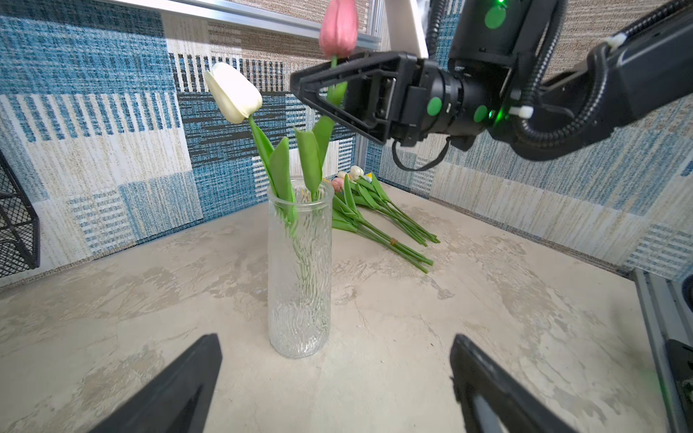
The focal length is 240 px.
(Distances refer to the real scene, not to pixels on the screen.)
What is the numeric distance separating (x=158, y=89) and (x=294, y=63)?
1.028 feet

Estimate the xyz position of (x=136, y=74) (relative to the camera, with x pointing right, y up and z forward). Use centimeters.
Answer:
(-33.5, 21.5, 41.4)

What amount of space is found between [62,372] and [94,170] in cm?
29.5

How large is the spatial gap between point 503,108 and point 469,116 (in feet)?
0.091

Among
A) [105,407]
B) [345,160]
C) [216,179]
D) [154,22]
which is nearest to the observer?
[105,407]

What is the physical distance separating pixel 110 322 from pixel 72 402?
0.096 m

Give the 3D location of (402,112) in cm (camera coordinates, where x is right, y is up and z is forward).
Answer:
(5.8, 7.5, 20.2)

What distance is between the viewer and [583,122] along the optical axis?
19.8 centimetres

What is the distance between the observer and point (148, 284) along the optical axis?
388mm

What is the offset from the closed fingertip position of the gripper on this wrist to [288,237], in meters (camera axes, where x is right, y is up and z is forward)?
(-0.044, 0.024, 0.151)

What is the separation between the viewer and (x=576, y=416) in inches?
10.57

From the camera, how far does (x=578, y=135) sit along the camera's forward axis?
211 millimetres

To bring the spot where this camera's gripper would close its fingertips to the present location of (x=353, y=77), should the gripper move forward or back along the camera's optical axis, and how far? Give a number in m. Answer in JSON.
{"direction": "forward", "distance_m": 0.095}

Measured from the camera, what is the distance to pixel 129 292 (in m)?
0.373

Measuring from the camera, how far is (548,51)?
20.1 centimetres

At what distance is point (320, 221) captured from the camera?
9.89 inches

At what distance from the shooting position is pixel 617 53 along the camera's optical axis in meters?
0.193

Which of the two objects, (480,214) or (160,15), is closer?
(160,15)

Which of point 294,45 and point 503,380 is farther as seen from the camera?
point 294,45

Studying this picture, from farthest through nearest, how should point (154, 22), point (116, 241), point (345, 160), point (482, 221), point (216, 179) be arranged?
point (345, 160)
point (482, 221)
point (216, 179)
point (116, 241)
point (154, 22)

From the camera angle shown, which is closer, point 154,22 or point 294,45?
point 154,22

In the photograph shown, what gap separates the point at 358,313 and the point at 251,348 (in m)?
0.154

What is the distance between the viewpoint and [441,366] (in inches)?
12.03

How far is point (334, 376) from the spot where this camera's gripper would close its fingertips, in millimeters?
236

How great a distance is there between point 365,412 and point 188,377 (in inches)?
10.06

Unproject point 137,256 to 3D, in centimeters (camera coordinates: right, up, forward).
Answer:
(-35.2, -8.0, 43.8)

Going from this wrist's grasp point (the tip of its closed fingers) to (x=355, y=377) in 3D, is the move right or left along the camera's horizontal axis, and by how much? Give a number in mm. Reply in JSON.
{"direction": "right", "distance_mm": 28}
